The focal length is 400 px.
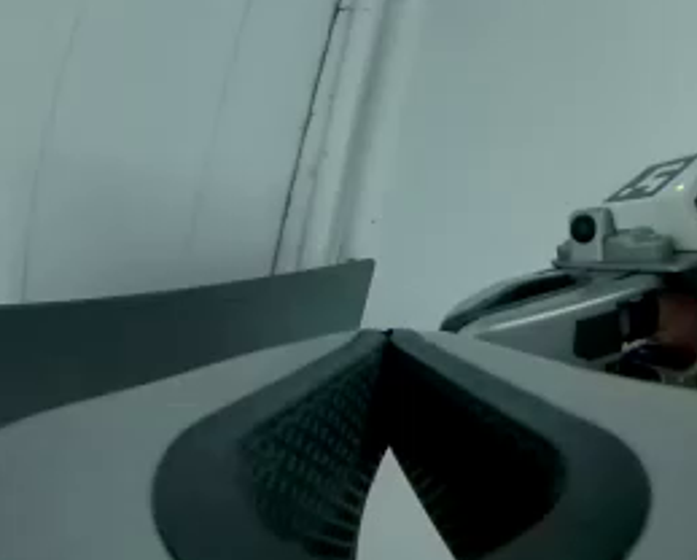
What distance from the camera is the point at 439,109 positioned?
91.5cm

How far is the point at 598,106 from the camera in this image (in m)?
0.746

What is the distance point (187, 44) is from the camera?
53.9 centimetres

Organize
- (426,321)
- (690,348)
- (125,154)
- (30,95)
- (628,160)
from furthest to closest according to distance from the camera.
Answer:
(426,321), (628,160), (125,154), (30,95), (690,348)

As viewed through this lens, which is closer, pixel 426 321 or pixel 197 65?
pixel 197 65

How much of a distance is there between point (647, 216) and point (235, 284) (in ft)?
1.717

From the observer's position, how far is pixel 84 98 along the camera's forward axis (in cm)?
45.1

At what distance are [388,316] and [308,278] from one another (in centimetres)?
37.4

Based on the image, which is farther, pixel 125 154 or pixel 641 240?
pixel 125 154

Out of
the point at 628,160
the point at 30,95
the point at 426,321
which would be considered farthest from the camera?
the point at 426,321

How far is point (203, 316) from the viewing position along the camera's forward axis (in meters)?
0.579

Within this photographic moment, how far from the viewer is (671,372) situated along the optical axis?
18.5 cm

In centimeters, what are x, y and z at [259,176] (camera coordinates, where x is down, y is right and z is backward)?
(-19.8, -17.9, -78.2)

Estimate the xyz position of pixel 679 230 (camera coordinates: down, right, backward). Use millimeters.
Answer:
(-14, 169, -173)

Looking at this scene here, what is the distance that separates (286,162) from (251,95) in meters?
0.179

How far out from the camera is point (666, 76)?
0.660 metres

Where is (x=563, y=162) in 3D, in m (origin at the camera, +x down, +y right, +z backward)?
(-0.238, 0.483, -0.807)

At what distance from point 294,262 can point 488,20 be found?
0.753m

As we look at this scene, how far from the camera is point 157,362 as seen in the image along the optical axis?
54.8 cm

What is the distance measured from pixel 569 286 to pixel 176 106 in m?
0.596

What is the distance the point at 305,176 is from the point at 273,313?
0.311 metres

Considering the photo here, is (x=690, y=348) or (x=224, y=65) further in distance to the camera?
(x=224, y=65)

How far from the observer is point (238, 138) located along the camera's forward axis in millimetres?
702
